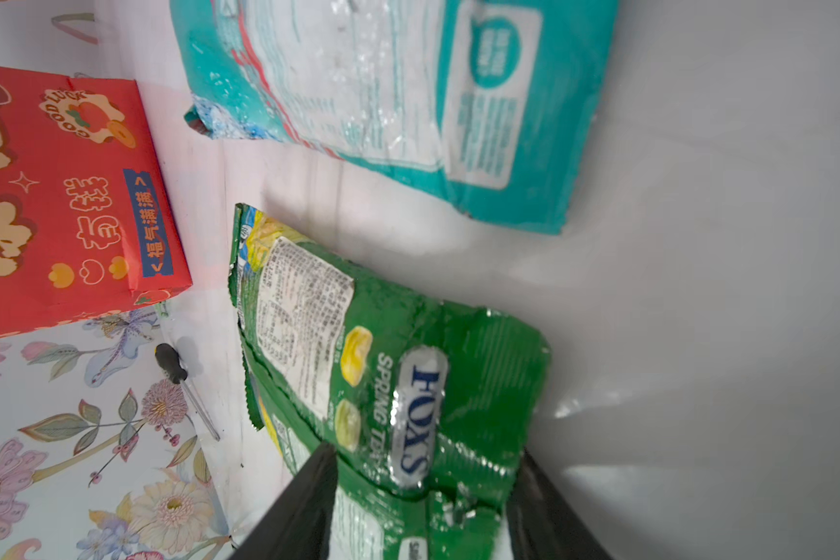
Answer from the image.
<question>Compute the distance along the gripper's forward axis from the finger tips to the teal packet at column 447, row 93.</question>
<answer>roughly 1.0 centimeters</answer>
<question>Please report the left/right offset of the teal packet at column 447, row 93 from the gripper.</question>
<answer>right 0.7 centimeters</answer>
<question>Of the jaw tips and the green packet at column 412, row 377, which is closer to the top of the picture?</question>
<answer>the green packet at column 412, row 377</answer>
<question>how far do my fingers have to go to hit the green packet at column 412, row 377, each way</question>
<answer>left 0.0 centimeters, up 3.4 centimeters, back 0.4 centimeters</answer>
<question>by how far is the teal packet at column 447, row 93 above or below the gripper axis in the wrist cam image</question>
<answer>up 8.9 centimeters</answer>
